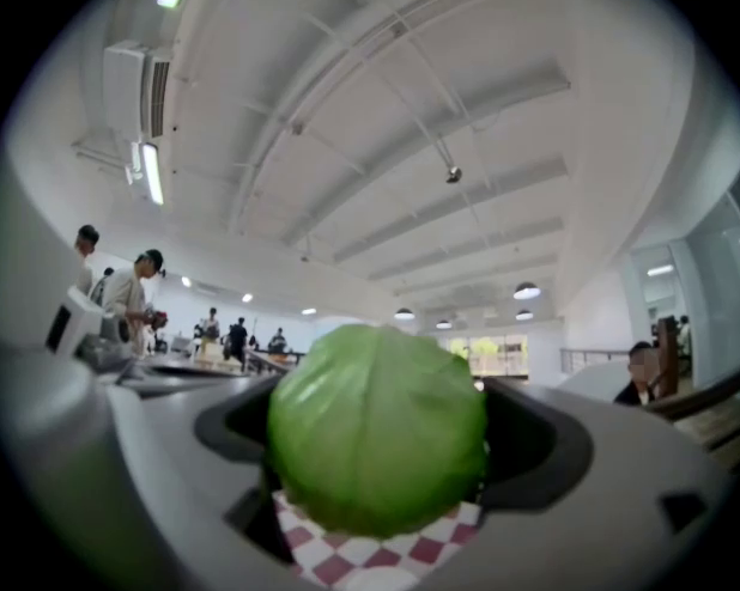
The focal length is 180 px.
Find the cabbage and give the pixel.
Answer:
(376, 445)

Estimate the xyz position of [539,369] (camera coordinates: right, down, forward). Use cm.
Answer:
(522.0, 232.1, 403.6)

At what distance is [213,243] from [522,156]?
5.61m

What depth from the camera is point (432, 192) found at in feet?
8.46

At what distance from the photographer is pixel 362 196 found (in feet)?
8.43

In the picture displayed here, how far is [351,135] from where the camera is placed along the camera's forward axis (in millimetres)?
1733

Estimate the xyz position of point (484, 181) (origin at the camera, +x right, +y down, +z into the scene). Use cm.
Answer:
(173.3, -175.5, 216.8)

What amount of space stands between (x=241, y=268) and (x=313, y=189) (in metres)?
2.35

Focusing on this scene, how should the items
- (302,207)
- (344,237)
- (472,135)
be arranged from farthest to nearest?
(344,237) > (302,207) > (472,135)

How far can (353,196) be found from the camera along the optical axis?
2504 mm

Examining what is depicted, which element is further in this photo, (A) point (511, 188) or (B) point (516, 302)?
(B) point (516, 302)

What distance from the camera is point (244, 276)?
3.49 meters

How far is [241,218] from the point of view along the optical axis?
9.311ft

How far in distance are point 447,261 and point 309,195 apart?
3.29 metres

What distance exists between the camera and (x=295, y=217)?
3.16m

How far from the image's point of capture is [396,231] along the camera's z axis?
137.21 inches

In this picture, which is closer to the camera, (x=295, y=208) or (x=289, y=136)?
(x=289, y=136)

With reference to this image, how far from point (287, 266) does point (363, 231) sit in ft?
6.40
